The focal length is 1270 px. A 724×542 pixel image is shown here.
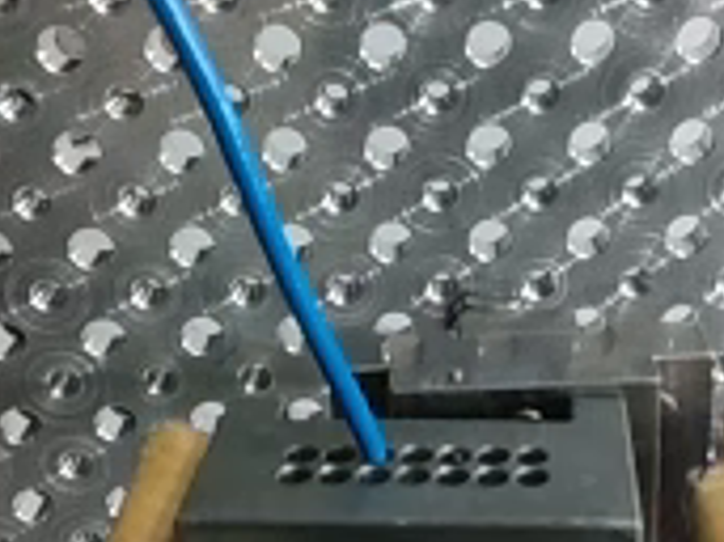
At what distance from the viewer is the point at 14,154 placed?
253 mm

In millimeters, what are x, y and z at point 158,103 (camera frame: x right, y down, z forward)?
(-38, -32, 248)

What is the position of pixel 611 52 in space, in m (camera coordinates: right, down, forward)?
(0.047, -0.041, 0.239)

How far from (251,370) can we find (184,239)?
0.032 m

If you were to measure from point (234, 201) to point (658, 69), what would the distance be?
86 millimetres

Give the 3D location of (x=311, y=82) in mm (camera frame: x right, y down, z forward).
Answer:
(-10, -36, 244)

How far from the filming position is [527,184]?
0.250 meters

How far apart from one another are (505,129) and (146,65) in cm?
6.9

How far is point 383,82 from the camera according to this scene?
24.4cm

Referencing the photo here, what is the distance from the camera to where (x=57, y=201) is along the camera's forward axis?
0.841 ft

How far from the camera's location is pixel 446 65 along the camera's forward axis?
0.794 ft

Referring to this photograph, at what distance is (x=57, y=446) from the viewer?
0.913 feet

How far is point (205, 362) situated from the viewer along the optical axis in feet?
0.882

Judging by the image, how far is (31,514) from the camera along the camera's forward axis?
0.288 m

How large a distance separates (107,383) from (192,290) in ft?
0.095

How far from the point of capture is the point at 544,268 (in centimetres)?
25.7

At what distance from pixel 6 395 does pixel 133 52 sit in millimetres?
80

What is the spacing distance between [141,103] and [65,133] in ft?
0.052
